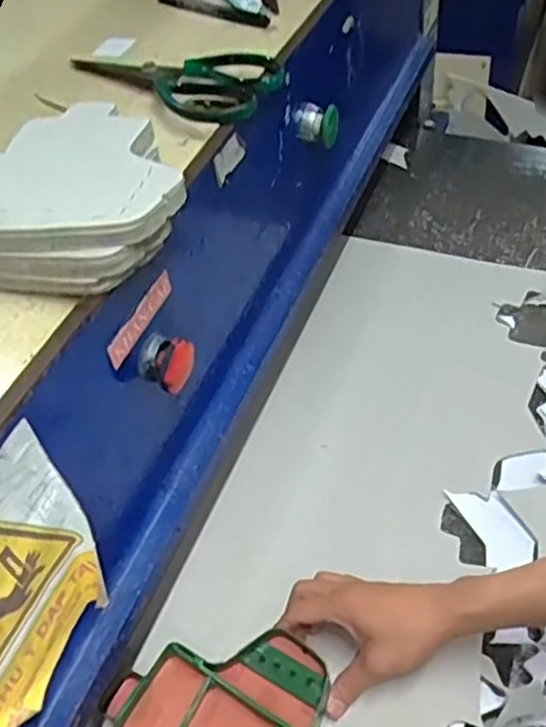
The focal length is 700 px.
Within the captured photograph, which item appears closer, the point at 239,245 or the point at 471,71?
the point at 239,245

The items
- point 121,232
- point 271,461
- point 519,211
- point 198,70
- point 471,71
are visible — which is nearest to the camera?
point 121,232

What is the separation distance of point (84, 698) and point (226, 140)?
404 mm

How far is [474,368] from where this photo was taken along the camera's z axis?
79.9 centimetres

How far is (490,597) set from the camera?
50.3 cm

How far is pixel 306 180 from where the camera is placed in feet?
2.455

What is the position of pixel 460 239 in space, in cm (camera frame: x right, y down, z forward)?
(25.0, -16.4, 93.7)

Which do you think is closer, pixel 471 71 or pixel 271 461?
pixel 271 461

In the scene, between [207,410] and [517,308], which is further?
[517,308]

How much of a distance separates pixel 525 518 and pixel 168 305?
0.387 meters

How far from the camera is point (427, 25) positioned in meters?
1.059

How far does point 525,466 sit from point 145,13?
581mm

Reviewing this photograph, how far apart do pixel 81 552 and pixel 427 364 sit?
0.478 metres

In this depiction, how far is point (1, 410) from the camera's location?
377 mm

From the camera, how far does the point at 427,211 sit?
98.2 centimetres

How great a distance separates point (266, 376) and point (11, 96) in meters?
0.322

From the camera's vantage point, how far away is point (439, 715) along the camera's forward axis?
0.533 metres

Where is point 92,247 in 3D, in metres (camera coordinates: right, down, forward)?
(-0.102, -0.065, 0.413)

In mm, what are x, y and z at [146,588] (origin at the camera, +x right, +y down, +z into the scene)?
(-93, 165, 511)

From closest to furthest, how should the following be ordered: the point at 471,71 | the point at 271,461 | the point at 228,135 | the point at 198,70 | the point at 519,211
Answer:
1. the point at 228,135
2. the point at 198,70
3. the point at 271,461
4. the point at 519,211
5. the point at 471,71

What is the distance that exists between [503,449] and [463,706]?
1.051 ft

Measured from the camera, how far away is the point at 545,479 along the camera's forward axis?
0.663 meters

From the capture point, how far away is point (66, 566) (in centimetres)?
45.4
